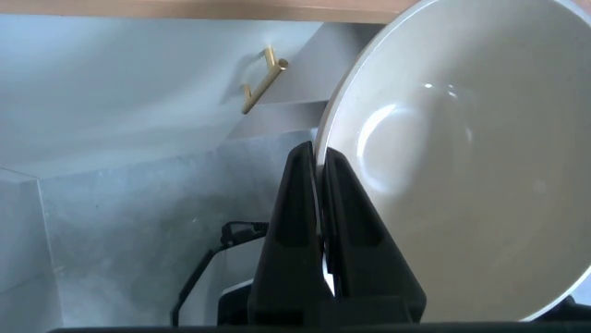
1. The spot at pixel (522,32) is how far from the spot at pixel (2,202) in mm? Roughly is fine. Answer in JSON.
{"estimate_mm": 808}
2. Determine whether the spot at pixel (2,202) or the spot at pixel (495,151) is closer to the camera. Answer in JSON.
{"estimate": "spot at pixel (495,151)"}
3. Let me know the depth of the spot at pixel (522,32). (Unit: mm) Roughly is fine. Answer in JSON.
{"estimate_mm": 139}
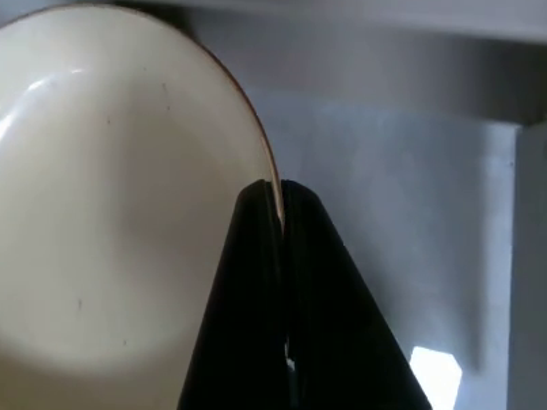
4. The small bowl near (69,221) is how far from the spot at pixel (441,246) in mm? Roughly is fine. Answer in JSON.
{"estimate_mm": 602}
5. Determine whether the spot at pixel (441,246) or the small bowl near (69,221) is closer to the camera. Answer in JSON.
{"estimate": "small bowl near (69,221)"}
6. Let me know the depth of the spot at pixel (326,86). (Unit: mm) Roughly is fine. Answer in JSON.
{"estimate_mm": 557}
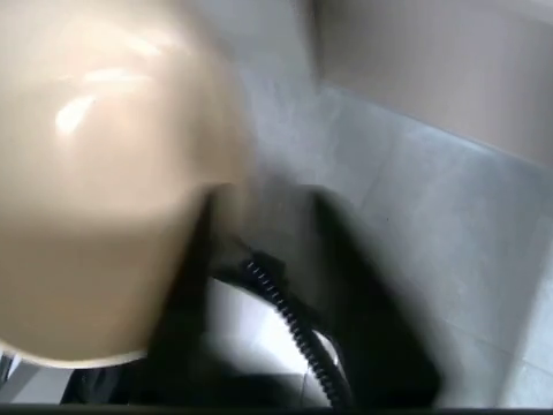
7. The spot at pixel (278,123) is how far from the spot at pixel (493,354) in mm? Roughly is fine. Answer in JSON.
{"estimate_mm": 485}
8. Determine whether the spot at pixel (439,171) or the spot at pixel (432,68) is closer to the camera. Answer in JSON.
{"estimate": "spot at pixel (432,68)"}
9. Let me know the depth of the spot at pixel (493,354). (Unit: mm) Roughly is fine. Answer in JSON.
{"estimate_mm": 606}
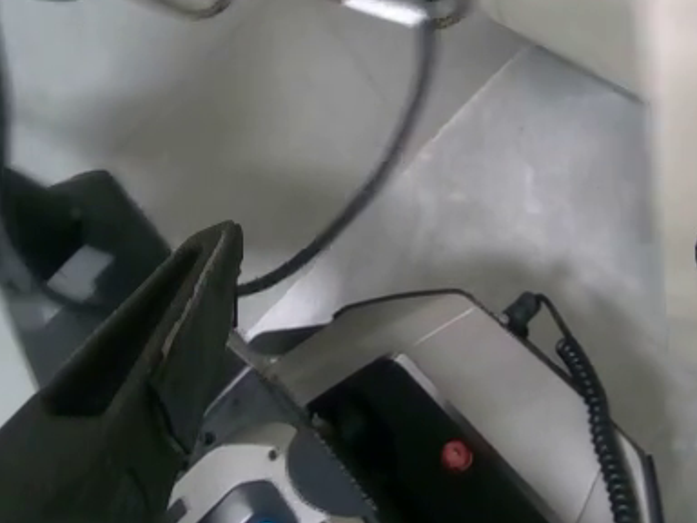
10. The grey floor near (541,202) is how far from the spot at pixel (443,318) in mm? Roughly is fine. Answer in JSON.
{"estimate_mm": 327}
11. Determine whether the spot at pixel (264,413) or the grey floor near (541,202) is closer to the camera. Answer in JSON.
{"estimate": "spot at pixel (264,413)"}
12. Let me know the depth of the spot at pixel (164,42). (Unit: mm) Roughly is fine. Answer in JSON.
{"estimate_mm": 670}
